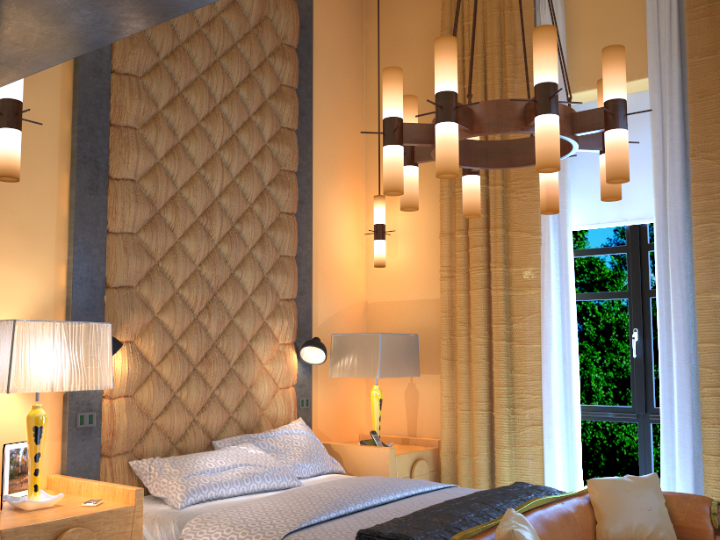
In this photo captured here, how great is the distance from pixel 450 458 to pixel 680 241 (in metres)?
2.05

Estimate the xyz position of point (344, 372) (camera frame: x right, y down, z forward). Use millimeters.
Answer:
(-104, 692, 5226)

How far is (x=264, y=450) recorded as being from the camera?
4.67 meters

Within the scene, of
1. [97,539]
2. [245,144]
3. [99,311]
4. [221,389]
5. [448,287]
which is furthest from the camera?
[448,287]

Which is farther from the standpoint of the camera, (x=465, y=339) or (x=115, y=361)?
(x=465, y=339)

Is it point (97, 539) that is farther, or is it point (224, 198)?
point (224, 198)

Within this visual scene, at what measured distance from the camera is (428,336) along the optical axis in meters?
5.68

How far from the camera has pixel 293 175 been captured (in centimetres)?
533

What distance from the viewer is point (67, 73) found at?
4.06m

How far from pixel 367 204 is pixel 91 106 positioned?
252cm

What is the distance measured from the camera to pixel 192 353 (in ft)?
14.7

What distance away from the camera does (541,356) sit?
197 inches

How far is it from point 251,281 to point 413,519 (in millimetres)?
2144

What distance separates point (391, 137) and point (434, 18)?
9.90 ft

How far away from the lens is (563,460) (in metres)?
4.89

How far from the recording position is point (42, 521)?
3.05 meters

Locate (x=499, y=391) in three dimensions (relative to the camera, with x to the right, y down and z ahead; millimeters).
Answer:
(906, 790, 5071)

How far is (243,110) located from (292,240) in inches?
35.8

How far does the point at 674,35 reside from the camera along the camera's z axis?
15.5 ft

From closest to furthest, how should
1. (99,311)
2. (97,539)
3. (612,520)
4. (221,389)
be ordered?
1. (97,539)
2. (612,520)
3. (99,311)
4. (221,389)

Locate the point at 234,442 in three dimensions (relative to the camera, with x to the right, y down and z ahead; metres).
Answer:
(-0.75, 1.03, 4.61)

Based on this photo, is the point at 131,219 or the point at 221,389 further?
the point at 221,389

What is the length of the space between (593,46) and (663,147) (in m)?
0.89
